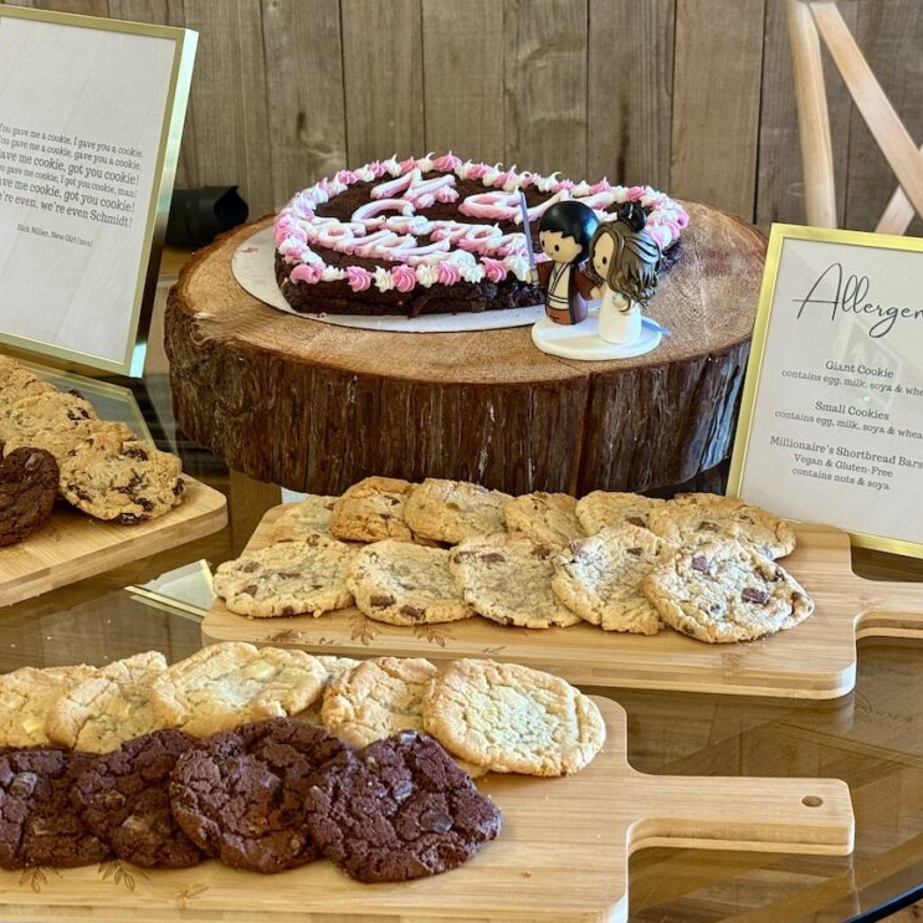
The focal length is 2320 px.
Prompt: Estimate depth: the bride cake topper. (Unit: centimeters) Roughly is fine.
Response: 133 cm.

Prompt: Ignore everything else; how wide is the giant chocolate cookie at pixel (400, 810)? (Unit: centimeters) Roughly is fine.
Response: 9 cm.

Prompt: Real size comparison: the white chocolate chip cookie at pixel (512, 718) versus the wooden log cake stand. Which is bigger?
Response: The wooden log cake stand.

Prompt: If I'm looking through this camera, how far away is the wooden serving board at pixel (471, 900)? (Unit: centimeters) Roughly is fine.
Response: 101 cm.

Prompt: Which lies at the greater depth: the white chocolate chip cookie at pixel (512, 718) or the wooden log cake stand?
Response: The wooden log cake stand.

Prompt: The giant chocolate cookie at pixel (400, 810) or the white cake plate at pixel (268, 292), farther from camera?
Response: The white cake plate.

